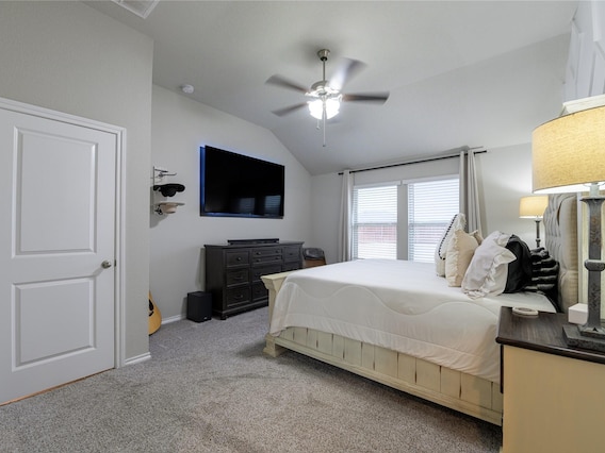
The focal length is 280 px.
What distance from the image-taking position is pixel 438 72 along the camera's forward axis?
327 cm

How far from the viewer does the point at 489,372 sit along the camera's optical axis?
1.55m

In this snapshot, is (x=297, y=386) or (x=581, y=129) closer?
(x=581, y=129)

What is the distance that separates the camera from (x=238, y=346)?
2.77 meters

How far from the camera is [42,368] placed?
1.95m

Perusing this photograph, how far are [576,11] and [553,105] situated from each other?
1255 millimetres

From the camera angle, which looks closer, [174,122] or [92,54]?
[92,54]

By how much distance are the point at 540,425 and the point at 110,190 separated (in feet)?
9.68

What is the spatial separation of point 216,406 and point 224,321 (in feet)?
5.79

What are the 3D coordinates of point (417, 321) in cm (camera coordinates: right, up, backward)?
(72, -60, -180)

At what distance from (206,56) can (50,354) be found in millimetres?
2906

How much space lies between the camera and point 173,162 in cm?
363

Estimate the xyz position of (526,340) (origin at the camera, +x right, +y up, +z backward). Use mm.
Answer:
(891, -456, -1150)

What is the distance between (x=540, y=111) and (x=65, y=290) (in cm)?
509

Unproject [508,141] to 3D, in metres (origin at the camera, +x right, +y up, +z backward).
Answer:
(2.79, 1.15, -3.92)

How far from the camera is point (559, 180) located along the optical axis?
101cm

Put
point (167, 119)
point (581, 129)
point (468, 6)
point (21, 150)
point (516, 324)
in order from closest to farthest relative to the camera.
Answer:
point (581, 129)
point (516, 324)
point (21, 150)
point (468, 6)
point (167, 119)

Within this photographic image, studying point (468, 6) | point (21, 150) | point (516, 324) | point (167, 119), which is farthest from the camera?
point (167, 119)

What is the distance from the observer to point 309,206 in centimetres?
600

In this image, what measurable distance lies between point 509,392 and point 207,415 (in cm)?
160

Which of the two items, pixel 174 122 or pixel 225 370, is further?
pixel 174 122

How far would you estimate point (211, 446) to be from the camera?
147cm

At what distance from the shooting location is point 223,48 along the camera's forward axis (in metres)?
2.74
